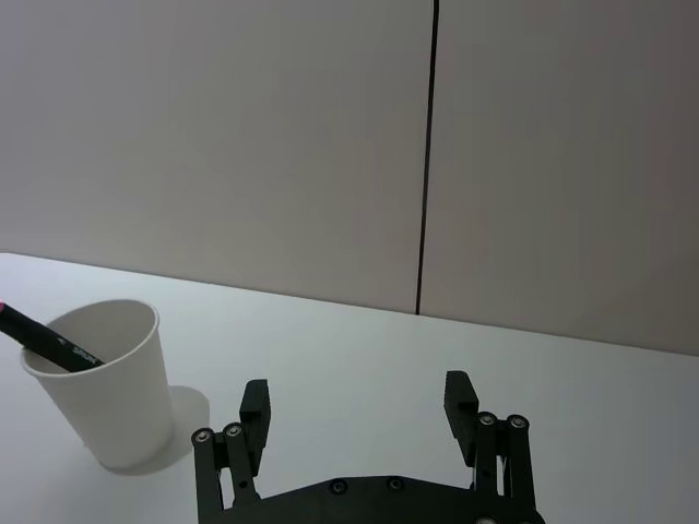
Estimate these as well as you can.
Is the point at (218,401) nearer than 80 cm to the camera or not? Yes.
